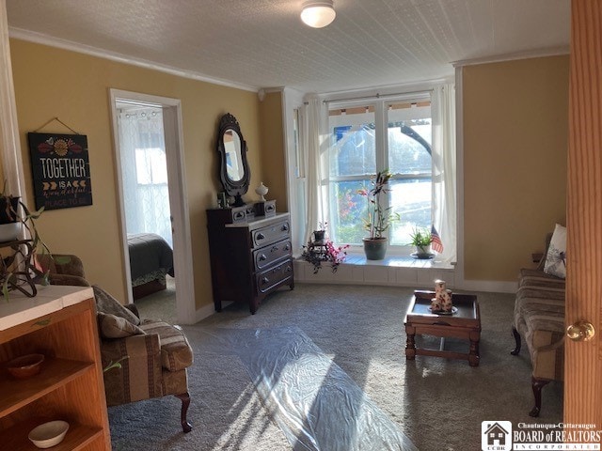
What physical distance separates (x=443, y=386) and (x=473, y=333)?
1.41 feet

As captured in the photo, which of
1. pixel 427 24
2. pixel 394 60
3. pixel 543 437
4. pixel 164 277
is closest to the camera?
pixel 543 437

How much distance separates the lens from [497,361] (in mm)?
3219

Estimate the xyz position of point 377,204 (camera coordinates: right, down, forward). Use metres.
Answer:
(0.96, -0.26, 5.91)

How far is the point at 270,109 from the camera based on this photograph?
219 inches

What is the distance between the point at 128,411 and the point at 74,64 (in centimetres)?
230

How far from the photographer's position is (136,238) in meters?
5.39

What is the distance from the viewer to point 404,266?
17.3 ft

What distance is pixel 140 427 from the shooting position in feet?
8.71

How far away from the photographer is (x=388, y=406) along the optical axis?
2.72 m

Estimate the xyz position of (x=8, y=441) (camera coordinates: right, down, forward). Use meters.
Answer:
(-1.10, 0.82, 1.78)

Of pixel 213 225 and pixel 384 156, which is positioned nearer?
pixel 213 225

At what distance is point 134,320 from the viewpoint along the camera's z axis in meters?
2.88

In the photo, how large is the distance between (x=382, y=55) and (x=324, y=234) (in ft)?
7.73

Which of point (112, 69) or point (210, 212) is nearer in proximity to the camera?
point (112, 69)

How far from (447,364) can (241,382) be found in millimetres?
1398

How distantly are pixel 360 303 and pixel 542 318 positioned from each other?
2203 mm

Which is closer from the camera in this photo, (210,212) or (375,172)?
(210,212)

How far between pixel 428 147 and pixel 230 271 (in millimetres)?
2805

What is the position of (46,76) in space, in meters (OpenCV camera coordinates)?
(-1.62, -0.95, 3.01)

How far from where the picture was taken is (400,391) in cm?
289

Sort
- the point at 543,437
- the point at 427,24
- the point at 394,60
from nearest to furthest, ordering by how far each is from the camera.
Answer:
the point at 543,437, the point at 427,24, the point at 394,60

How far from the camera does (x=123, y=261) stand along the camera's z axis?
358 cm
